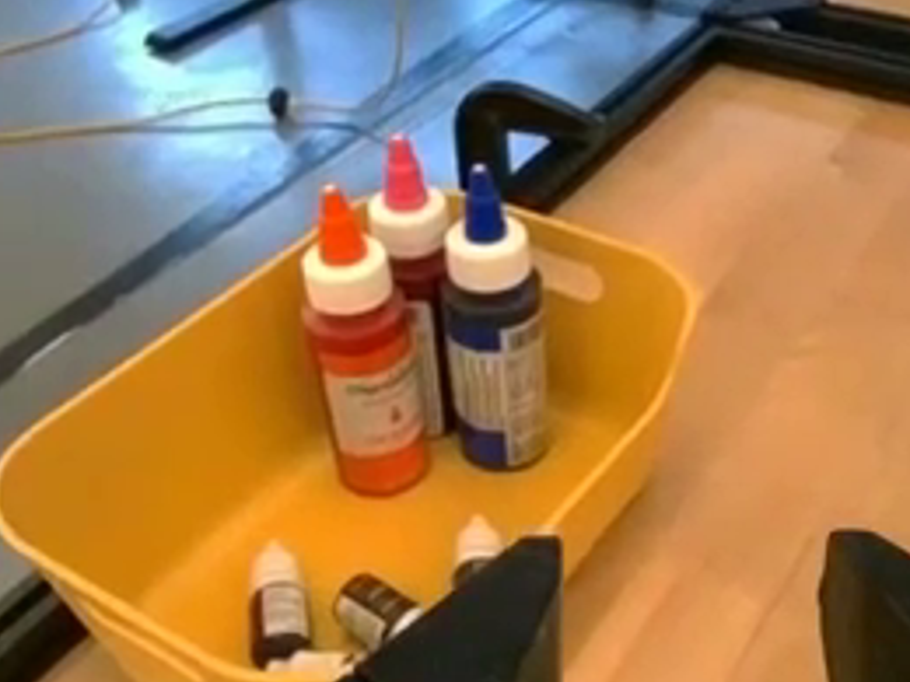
If the robot picked up the yellow plastic bin near x=166, y=470, it would carry it to the small vial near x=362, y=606 by moving it to the right in the frame.
For the yellow plastic bin near x=166, y=470 to get to the red bottle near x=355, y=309, it must be dragged across the image to the right.
The vertical direction in the picture that takes the red bottle to the small vial is down.
Sliding the yellow plastic bin near x=166, y=470 over to the small vial would move it in the image in this vertical direction: down.
